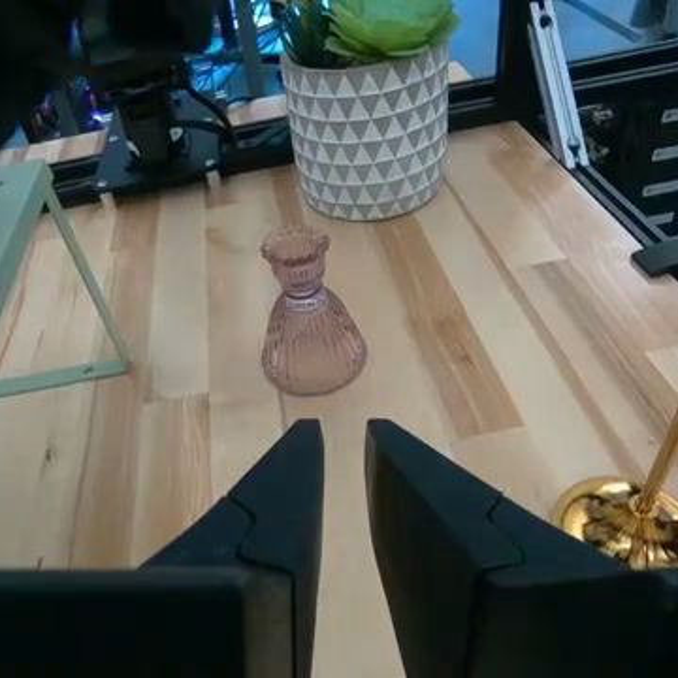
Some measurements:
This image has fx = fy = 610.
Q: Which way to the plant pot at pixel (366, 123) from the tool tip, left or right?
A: right
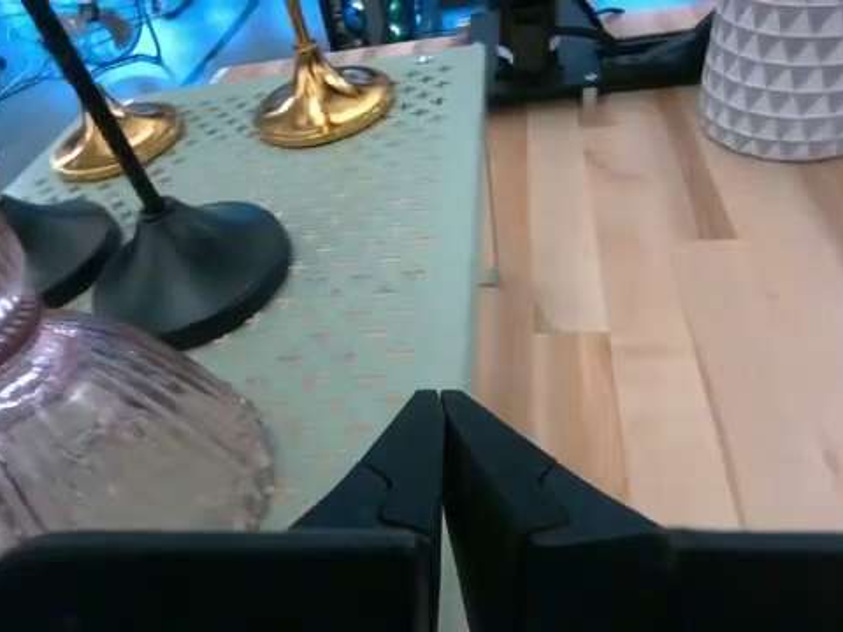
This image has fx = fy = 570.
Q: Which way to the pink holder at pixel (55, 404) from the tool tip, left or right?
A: left
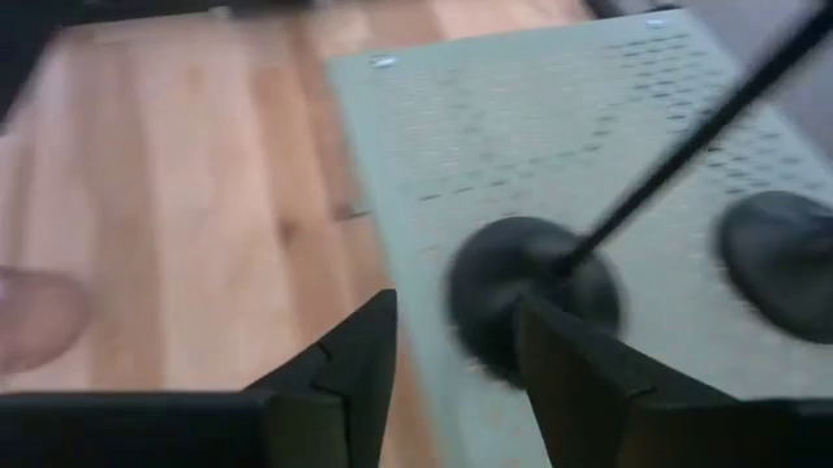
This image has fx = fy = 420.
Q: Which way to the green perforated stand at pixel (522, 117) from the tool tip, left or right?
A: right
